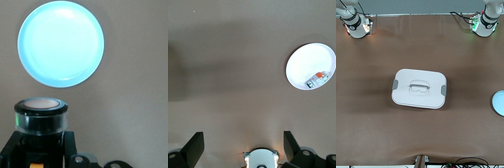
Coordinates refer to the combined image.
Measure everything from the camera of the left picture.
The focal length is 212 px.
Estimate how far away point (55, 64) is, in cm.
47.7
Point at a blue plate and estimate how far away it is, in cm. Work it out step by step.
Pixel: (60, 43)
Edge pixels: (17, 44), (104, 44)
Size in pixels = 104 - 17 = 87 px
Actual size: about 18.7 cm
Distance from the camera = focal length * actual size / size in pixels = 212 * 18.7 / 87 = 45.6 cm
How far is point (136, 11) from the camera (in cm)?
45.4
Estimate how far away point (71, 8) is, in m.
0.450
